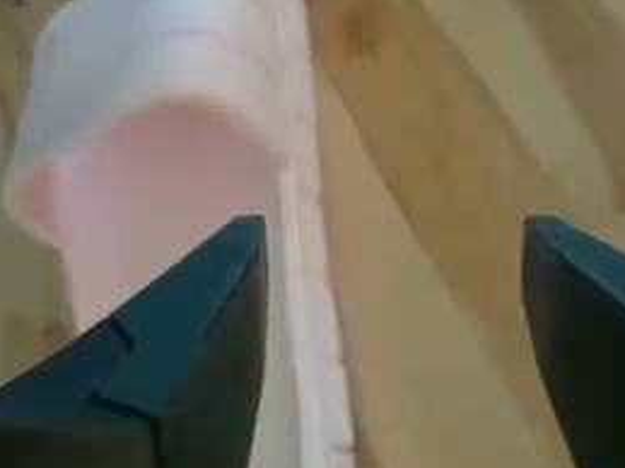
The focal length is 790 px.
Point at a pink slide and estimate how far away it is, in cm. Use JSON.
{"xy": [167, 117], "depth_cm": 24.2}
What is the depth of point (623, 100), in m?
0.22
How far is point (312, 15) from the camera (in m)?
0.28
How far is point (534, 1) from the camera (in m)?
0.24
